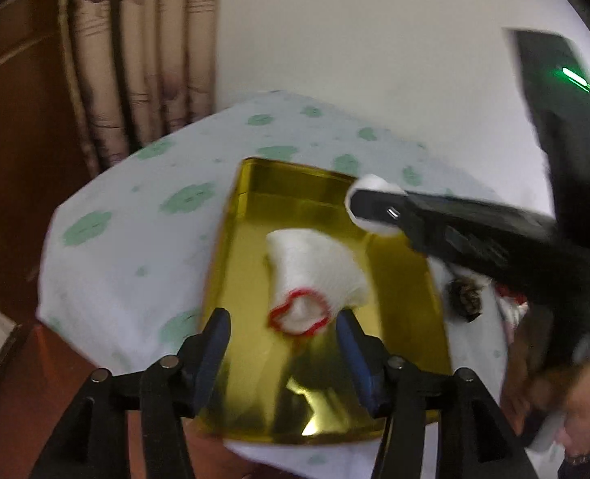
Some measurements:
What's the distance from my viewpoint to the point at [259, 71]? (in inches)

22.1 inches.

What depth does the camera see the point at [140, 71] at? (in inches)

16.5 inches.

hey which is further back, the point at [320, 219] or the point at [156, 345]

The point at [320, 219].

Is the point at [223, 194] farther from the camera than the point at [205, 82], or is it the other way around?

The point at [205, 82].

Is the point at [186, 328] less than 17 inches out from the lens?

Yes.

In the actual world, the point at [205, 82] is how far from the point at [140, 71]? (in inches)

8.7 inches.

